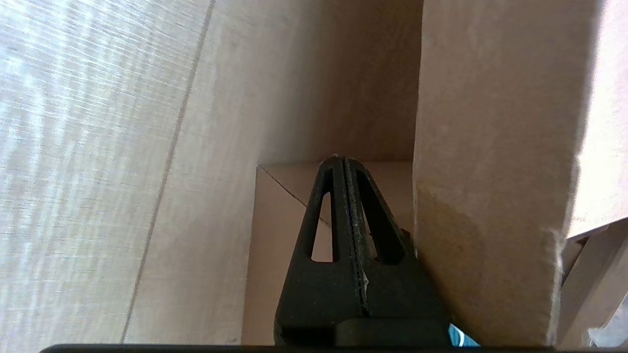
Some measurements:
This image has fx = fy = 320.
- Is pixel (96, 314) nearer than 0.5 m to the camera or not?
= Yes
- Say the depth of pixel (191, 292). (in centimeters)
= 28.7
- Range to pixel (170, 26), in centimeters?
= 21.6
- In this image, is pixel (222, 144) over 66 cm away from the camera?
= No
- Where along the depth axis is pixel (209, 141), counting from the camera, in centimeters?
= 25.8
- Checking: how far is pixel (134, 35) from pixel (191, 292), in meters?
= 0.215
